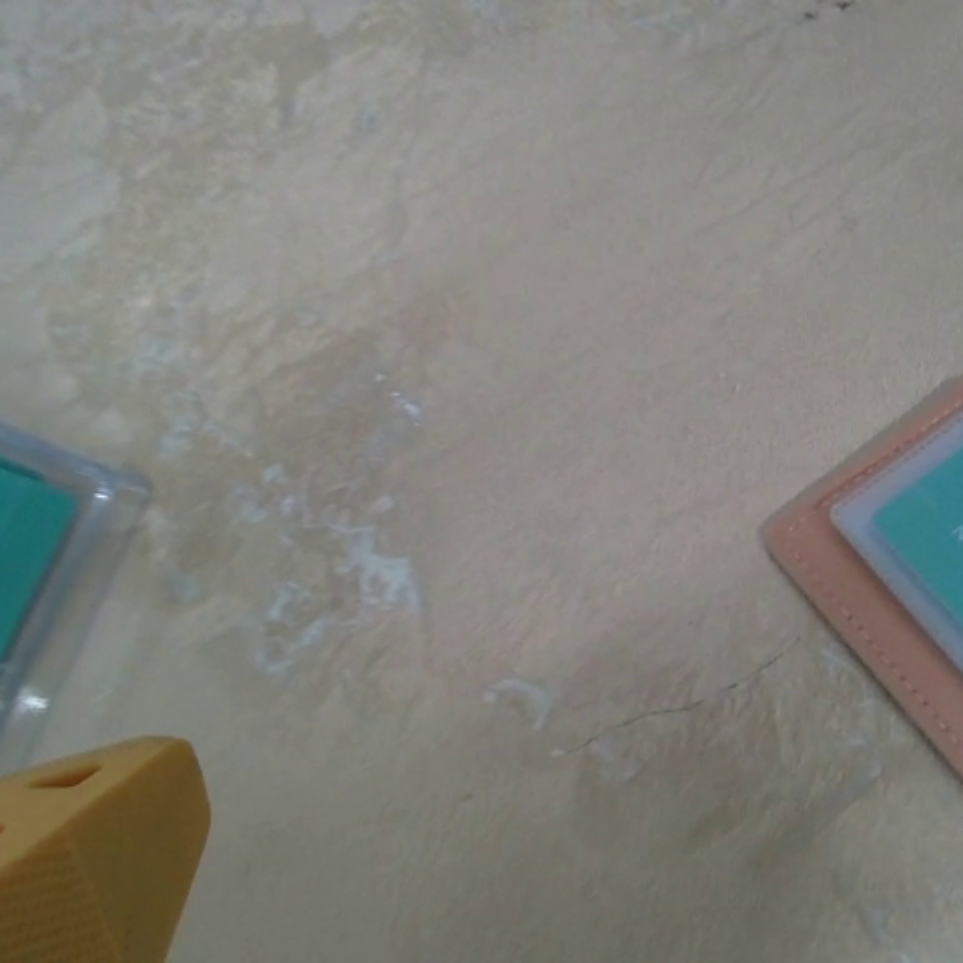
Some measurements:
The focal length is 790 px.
Query: lateral offset of the card holder at [905, 600] from the gripper fingers (centimetres)? Just the number. Positive means right.
Result: 6.3
Query: How far off is the card holder at [905, 600] from whoever took this picture (centimetres)? Just the number.
Result: 15.2
